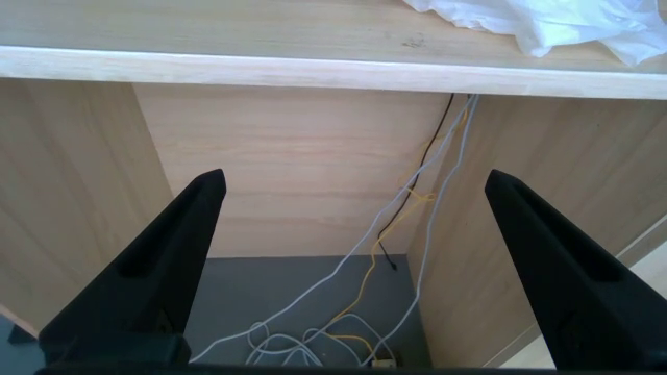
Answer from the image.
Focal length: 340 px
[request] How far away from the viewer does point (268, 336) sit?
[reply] 101.2 cm
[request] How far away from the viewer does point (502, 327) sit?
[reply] 67.5 cm
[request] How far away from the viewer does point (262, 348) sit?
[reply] 99.4 cm
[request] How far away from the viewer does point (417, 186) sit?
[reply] 96.7 cm
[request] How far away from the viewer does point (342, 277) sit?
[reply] 113.4 cm
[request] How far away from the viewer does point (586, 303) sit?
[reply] 8.1 cm
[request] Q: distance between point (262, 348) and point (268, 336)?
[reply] 3.5 cm
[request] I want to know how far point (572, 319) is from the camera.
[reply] 8.5 cm
